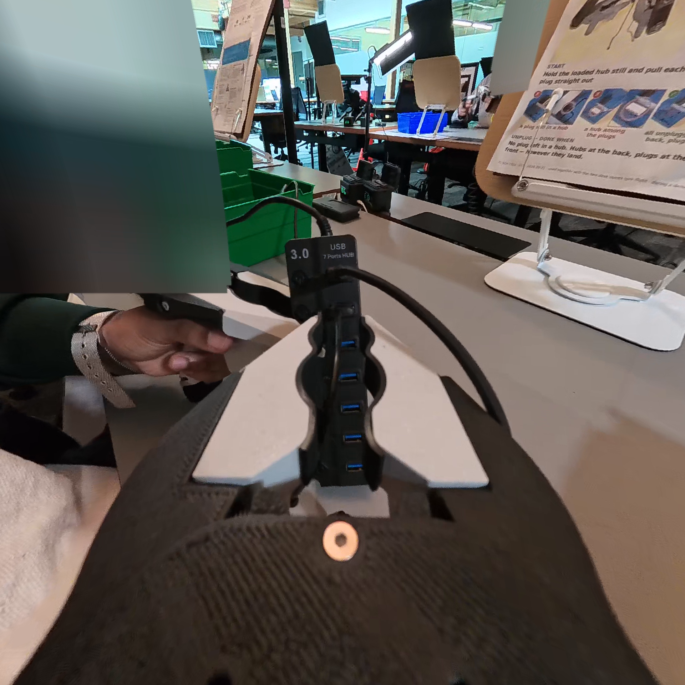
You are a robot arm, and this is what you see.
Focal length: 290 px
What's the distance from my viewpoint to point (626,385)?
286 mm

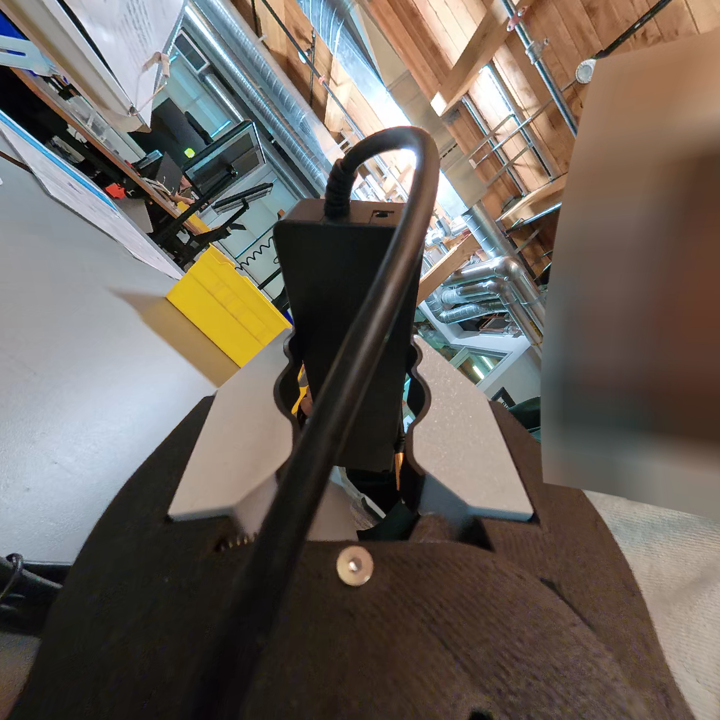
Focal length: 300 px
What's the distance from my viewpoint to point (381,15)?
2838 mm

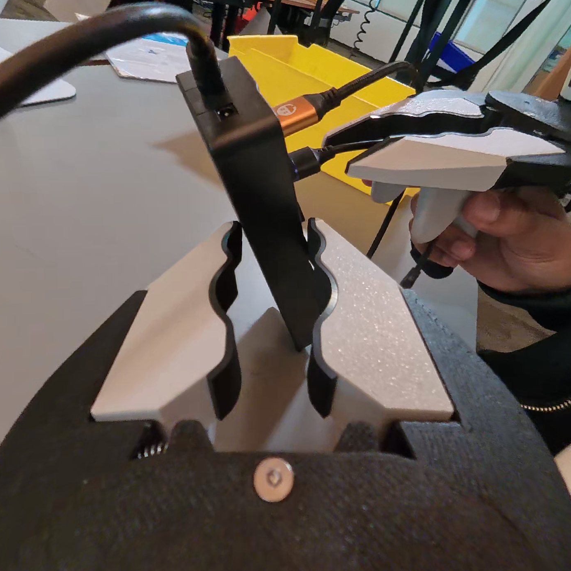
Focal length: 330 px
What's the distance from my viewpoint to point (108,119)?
354 mm

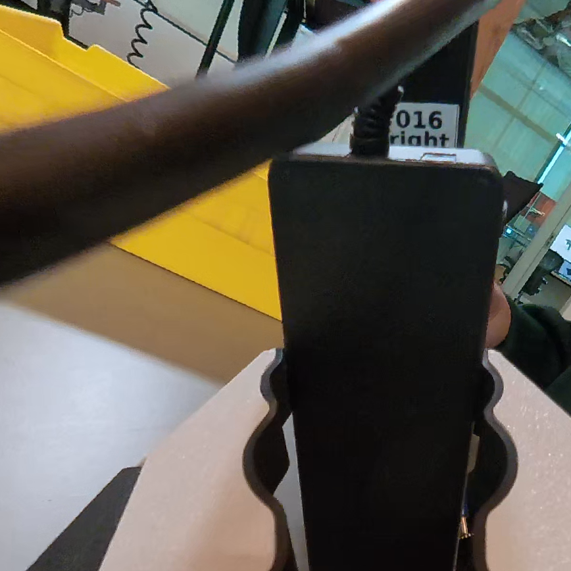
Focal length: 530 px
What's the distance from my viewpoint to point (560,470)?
79 mm

